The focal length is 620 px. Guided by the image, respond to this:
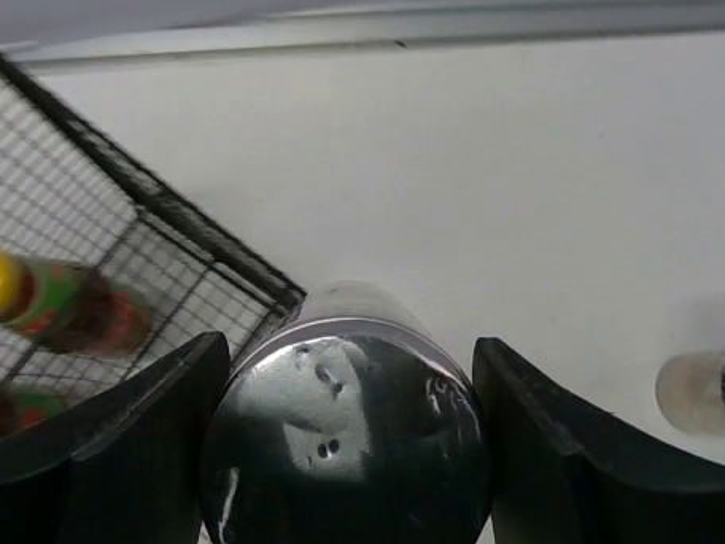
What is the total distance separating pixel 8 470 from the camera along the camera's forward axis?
0.069 meters

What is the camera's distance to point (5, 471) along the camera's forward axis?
0.068 m

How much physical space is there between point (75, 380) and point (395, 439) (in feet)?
1.402

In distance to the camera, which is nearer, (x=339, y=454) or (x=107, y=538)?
(x=107, y=538)

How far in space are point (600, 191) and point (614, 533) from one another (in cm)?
49.8

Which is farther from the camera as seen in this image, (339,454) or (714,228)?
(714,228)

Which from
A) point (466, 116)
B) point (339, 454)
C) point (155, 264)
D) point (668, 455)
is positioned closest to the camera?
point (668, 455)

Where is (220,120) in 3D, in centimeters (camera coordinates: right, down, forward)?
(-11.8, -12.6, 51.9)

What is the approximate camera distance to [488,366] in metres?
0.128

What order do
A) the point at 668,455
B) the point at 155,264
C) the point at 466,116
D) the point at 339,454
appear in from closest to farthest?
1. the point at 668,455
2. the point at 339,454
3. the point at 155,264
4. the point at 466,116

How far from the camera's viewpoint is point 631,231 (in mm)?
513

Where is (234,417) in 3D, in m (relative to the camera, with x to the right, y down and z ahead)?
(-0.022, 0.025, 0.107)

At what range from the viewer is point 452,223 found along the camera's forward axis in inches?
20.02

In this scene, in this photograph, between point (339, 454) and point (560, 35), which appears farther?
point (560, 35)

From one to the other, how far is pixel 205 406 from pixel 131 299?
0.296 meters

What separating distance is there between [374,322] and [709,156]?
0.525 meters

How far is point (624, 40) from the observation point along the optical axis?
1.804 ft

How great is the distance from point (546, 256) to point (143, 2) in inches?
15.39

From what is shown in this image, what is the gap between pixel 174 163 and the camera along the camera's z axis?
510mm

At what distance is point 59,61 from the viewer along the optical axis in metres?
0.533

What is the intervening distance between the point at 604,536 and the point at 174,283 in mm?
454

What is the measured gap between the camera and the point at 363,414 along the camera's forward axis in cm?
10.6

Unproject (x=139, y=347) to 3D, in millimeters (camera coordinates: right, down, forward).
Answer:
(-160, 54, 448)
